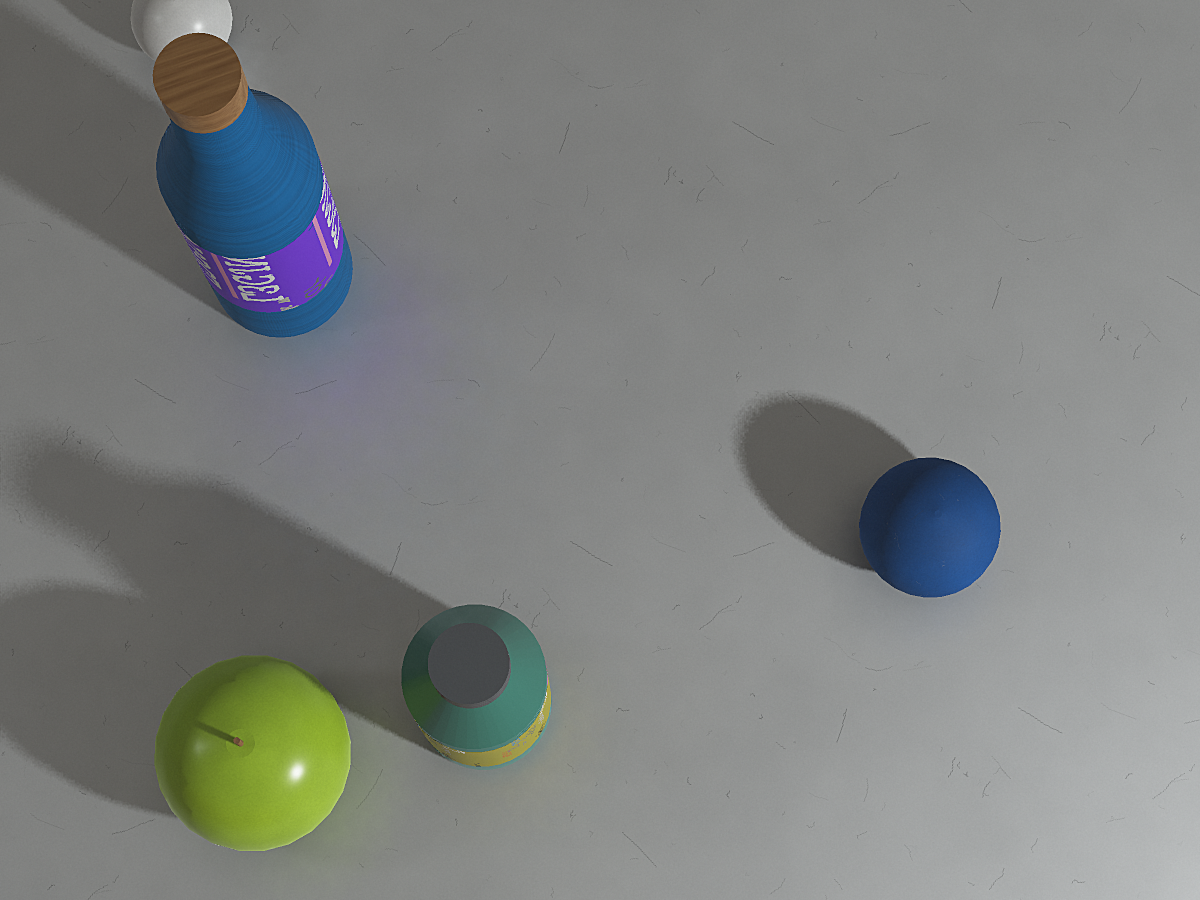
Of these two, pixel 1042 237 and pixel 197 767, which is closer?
pixel 197 767

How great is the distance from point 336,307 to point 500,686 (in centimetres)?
22.2

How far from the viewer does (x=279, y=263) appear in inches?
39.06

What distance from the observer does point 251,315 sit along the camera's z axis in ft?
3.478

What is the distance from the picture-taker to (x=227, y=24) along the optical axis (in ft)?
3.586

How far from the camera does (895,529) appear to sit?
1.019 metres

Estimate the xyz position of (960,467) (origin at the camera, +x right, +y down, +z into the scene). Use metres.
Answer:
(0.145, 0.007, 1.033)

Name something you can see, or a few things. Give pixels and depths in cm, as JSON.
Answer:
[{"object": "ball", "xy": [929, 527], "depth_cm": 101.4}]

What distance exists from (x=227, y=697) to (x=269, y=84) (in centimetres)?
28.2

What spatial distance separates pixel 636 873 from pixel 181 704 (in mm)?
196

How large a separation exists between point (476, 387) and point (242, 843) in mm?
217

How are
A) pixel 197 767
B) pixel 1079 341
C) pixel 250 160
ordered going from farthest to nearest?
pixel 1079 341, pixel 197 767, pixel 250 160

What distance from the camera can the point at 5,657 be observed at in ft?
3.480

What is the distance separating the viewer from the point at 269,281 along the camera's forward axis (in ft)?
3.311

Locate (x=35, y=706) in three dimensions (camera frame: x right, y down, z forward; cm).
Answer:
(-23.2, 10.5, 105.6)

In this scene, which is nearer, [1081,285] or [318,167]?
[318,167]

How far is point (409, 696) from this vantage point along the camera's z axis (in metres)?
0.971

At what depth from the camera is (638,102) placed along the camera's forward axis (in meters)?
1.112
